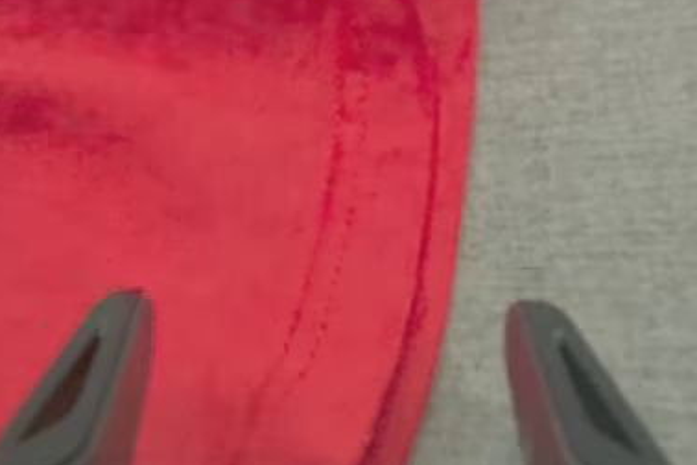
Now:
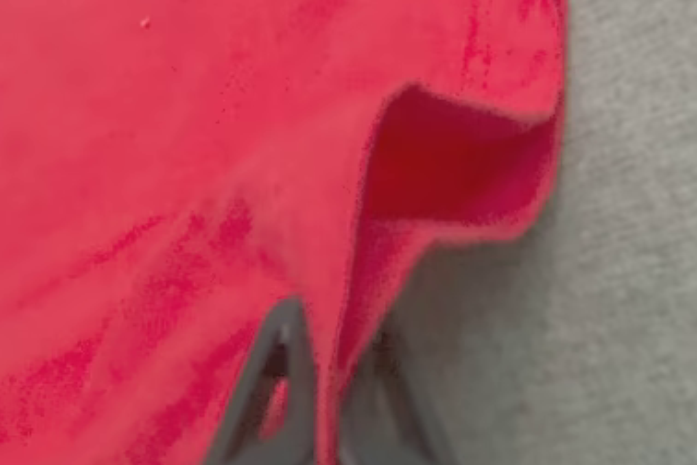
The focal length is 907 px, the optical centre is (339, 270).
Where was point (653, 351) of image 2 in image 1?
out of view
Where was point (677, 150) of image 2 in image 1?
out of view
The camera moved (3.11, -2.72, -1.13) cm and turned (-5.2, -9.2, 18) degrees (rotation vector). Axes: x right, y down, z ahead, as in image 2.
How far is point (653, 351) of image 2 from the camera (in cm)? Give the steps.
In image 1: out of view, so can't triangulate
Estimated depth ≈ 11.8 cm
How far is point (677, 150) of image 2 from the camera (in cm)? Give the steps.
In image 1: out of view, so can't triangulate
Estimated depth ≈ 12.7 cm
